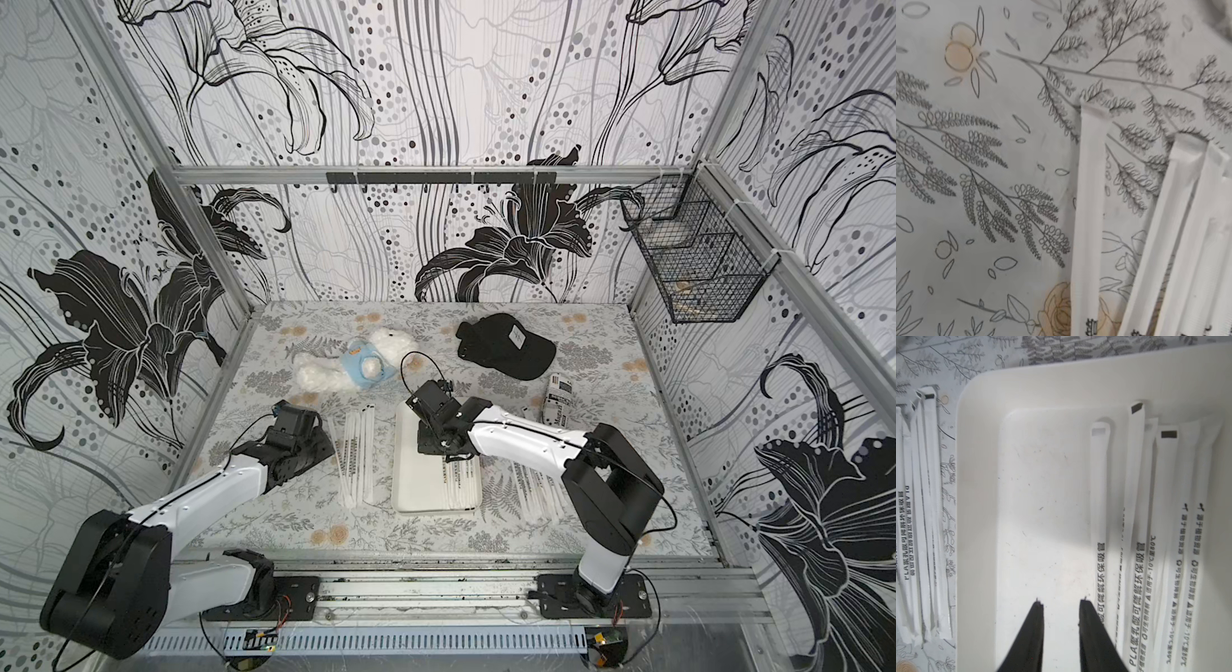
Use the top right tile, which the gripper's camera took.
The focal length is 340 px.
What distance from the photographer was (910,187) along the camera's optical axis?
4.54 inches

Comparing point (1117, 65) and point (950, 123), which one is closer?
point (950, 123)

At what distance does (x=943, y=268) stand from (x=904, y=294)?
1.5cm

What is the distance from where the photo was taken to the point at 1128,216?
0.15 m

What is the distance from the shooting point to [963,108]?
127mm

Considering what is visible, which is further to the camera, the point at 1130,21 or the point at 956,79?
the point at 1130,21

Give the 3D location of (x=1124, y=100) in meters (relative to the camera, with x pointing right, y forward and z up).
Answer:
(0.024, 0.155, 0.026)

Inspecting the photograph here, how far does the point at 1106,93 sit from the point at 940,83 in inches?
2.70

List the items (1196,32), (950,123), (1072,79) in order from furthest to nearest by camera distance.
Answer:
1. (1196,32)
2. (1072,79)
3. (950,123)

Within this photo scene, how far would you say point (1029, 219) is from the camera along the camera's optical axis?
131 mm

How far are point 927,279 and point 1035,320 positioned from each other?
43mm

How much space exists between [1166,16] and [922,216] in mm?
134

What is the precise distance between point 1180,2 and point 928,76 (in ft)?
0.39

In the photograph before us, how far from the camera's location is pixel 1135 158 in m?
0.15

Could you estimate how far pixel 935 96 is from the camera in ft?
0.40

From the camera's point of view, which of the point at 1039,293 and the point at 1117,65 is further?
the point at 1117,65

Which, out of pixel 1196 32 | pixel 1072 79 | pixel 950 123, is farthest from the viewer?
pixel 1196 32

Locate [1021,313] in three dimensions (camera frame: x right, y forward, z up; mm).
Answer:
(-16, 125, -52)

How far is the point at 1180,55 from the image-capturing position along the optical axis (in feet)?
0.56

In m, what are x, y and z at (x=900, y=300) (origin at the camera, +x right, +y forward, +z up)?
(-0.056, 0.109, -0.043)

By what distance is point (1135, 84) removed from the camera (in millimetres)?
158

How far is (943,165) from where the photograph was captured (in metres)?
0.12
